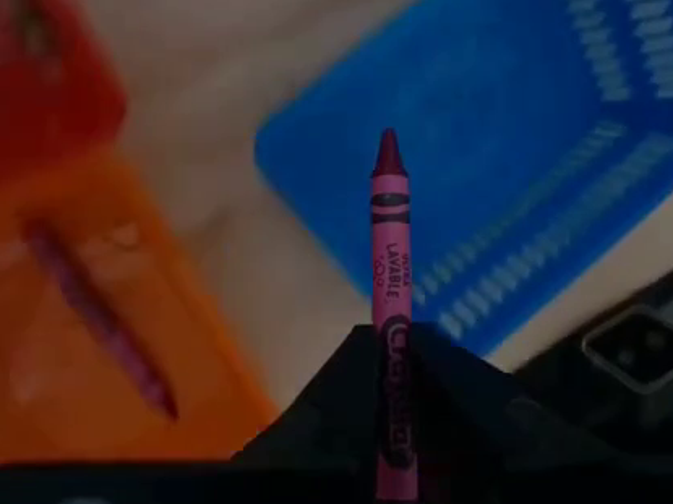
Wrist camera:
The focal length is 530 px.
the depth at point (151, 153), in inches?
Somewhere near 7.3 inches.
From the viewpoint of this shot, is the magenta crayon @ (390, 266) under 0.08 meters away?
No.
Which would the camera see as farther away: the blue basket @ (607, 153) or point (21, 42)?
Looks like the blue basket @ (607, 153).
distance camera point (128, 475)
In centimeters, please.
The camera is 3.4 centimeters from point (128, 475).
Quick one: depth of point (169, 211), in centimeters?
It's about 19.5 centimeters away.
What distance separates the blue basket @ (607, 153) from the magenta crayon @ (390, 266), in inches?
About 6.5 inches apart.
